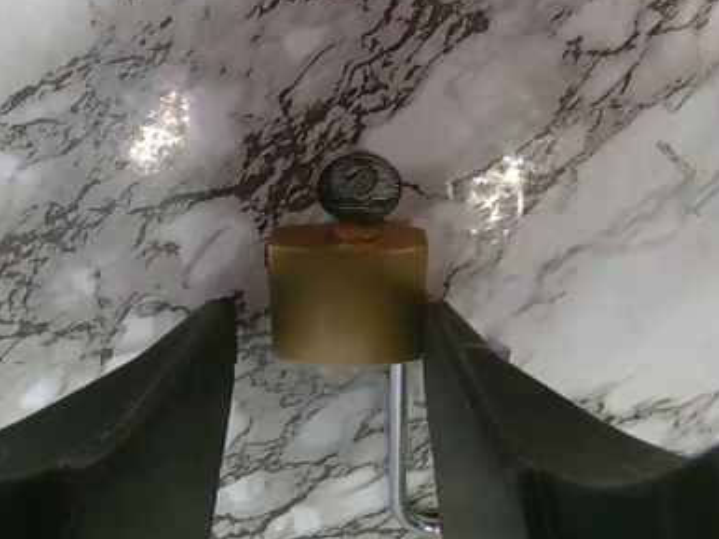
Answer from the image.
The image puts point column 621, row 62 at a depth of 0.132 m.
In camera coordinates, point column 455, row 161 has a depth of 0.140 m.
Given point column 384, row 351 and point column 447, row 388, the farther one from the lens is point column 384, row 351.
